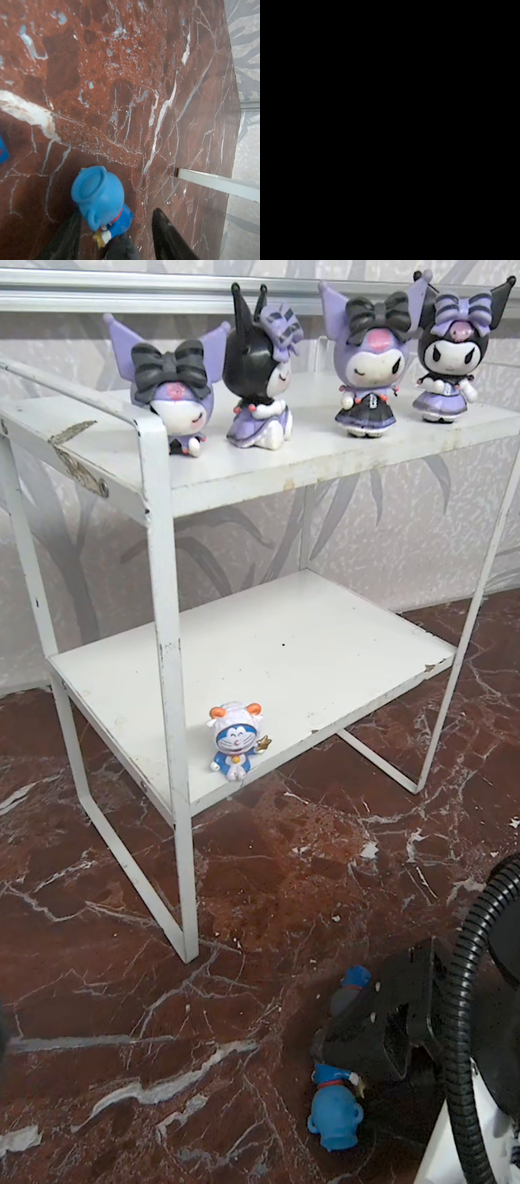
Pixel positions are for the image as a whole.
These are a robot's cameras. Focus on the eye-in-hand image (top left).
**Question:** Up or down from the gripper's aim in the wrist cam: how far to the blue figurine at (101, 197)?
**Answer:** The vertical component of the blue figurine at (101, 197)'s offset from the gripper axis, in the wrist image, is 2.1 centimeters up.

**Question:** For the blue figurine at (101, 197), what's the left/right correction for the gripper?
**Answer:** Lining my fingers up with the blue figurine at (101, 197) takes a sideways move of 0.6 centimeters left.

